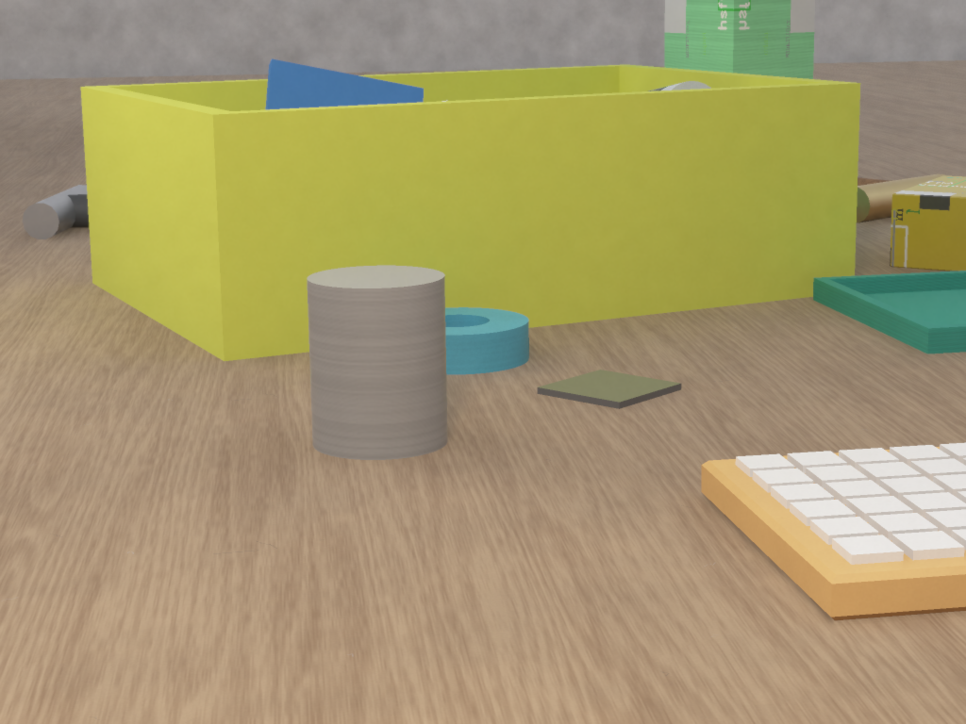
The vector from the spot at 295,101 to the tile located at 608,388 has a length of 33.3 cm.
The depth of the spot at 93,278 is 110.4 cm.
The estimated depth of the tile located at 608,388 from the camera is 79.7 cm.
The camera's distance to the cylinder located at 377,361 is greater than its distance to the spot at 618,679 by 21.0 cm.
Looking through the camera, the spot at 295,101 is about 103.7 cm away.
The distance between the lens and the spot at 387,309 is 68.6 cm.
